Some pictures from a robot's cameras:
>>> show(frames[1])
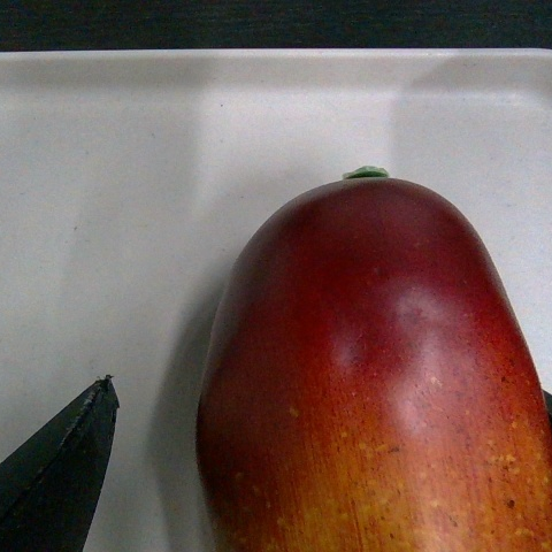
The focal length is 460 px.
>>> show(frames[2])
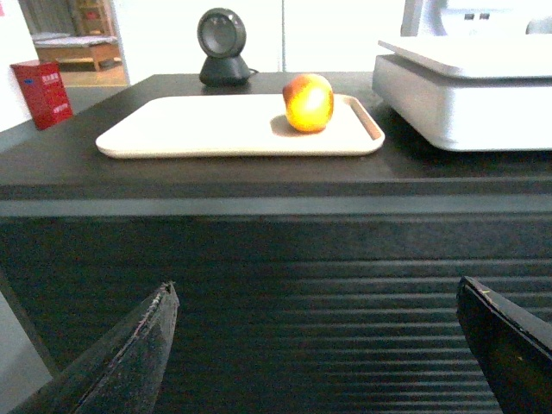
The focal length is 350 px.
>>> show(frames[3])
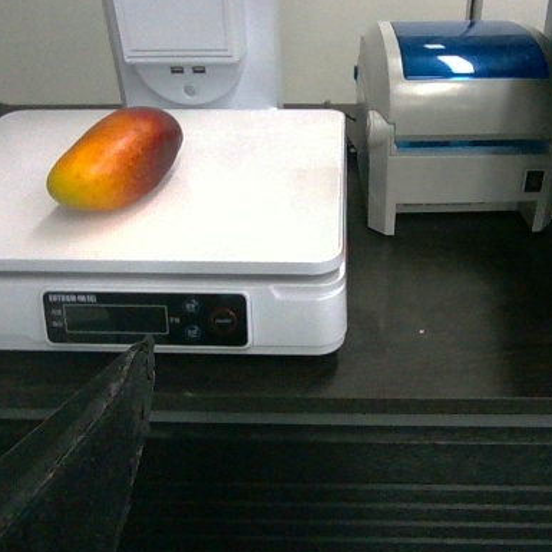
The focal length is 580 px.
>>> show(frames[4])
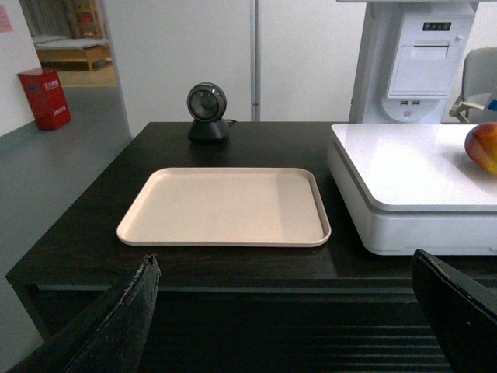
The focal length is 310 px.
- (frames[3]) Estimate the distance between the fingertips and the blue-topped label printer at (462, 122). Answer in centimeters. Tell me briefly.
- 41.9 cm away.
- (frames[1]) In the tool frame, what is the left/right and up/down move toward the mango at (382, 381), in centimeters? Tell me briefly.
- Adjust 0.9 cm right and 2.5 cm up.
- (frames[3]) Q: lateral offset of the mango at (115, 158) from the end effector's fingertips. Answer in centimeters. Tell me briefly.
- Best guess: 15.6 cm left.
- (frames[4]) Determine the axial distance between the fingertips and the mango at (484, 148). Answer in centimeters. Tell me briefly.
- Looks like 29.8 cm.
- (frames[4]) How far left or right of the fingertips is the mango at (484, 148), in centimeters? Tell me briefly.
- Looks like 28.9 cm right.
